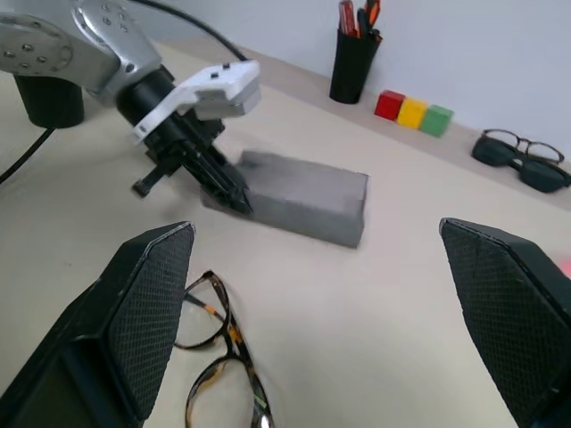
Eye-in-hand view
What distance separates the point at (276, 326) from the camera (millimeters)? 249
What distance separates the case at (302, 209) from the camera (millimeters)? 313
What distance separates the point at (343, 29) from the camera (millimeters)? 613
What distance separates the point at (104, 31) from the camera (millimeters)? 249
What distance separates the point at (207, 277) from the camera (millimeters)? 267
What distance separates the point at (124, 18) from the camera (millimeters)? 267
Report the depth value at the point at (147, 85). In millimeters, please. 277
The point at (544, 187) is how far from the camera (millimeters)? 501
